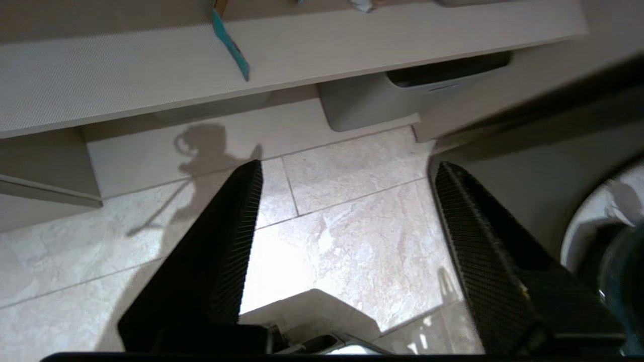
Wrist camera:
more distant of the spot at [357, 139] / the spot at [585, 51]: the spot at [357, 139]
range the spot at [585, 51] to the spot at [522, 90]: 4.6 inches
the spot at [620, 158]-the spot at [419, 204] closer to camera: the spot at [620, 158]
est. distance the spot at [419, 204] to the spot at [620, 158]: 18.0 inches
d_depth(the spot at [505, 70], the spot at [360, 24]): 8.8 inches
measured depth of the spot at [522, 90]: 23.3 inches
